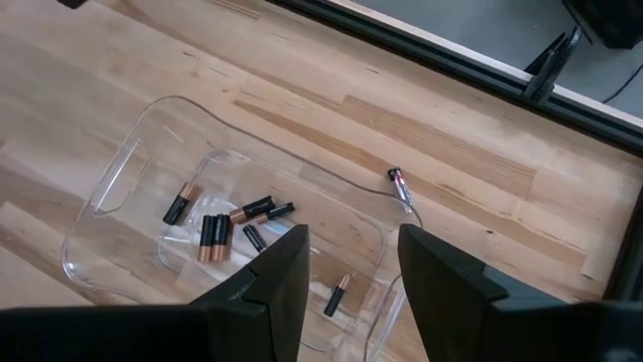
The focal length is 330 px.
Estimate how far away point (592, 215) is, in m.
0.343
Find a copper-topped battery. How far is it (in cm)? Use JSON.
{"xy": [262, 205], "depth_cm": 34.9}
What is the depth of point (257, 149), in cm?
37.6
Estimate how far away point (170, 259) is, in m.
0.355
